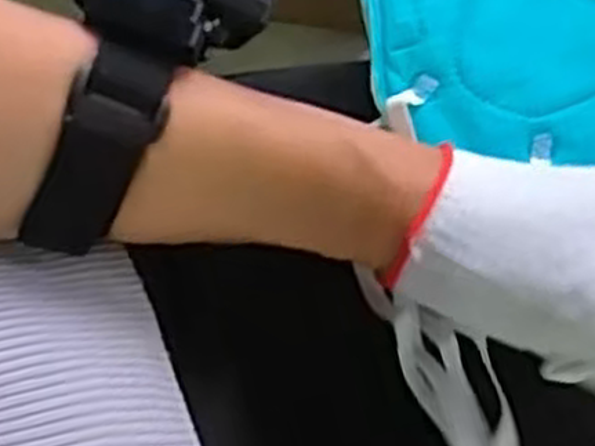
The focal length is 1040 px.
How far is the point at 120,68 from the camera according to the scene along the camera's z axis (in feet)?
1.001

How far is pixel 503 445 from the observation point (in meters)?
0.350

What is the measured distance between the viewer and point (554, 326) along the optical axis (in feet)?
1.042

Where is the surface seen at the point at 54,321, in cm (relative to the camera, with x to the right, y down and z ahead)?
(-7.5, 3.0, 32.8)

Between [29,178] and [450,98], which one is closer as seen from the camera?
[29,178]

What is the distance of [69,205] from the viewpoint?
316 mm

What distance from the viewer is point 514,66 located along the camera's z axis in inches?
15.31

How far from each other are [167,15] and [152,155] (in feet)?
0.136

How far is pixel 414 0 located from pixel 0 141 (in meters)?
0.179

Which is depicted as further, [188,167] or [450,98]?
[450,98]

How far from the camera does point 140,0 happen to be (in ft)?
1.022

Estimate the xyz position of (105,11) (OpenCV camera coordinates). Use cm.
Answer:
(-5.6, -6.2, 31.0)

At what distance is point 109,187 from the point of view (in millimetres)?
315

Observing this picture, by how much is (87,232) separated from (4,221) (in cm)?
2.4

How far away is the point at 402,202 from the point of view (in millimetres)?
321

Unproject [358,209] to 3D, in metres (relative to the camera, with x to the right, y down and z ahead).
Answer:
(0.019, -0.004, 0.321)

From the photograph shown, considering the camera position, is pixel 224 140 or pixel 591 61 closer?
pixel 224 140

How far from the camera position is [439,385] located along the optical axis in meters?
0.352

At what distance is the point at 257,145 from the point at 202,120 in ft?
0.059

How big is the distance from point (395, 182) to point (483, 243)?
33mm

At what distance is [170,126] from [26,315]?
75 millimetres
